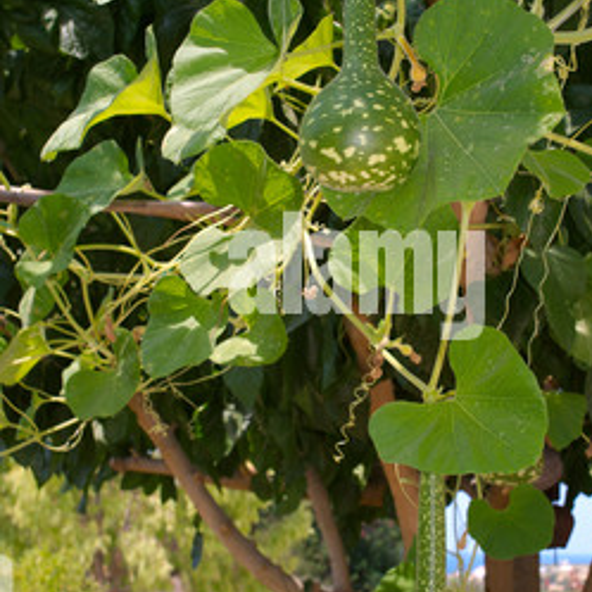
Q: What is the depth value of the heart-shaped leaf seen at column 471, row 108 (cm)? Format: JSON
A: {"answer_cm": 169.8}
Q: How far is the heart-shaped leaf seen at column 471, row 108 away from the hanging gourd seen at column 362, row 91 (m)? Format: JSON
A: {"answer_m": 0.107}
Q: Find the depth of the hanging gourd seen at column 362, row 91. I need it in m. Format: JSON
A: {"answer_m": 1.689}
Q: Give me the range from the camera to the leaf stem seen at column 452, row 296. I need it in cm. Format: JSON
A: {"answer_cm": 184.1}
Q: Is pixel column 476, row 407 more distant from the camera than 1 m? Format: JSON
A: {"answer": true}
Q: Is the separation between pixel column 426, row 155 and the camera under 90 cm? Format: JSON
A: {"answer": false}
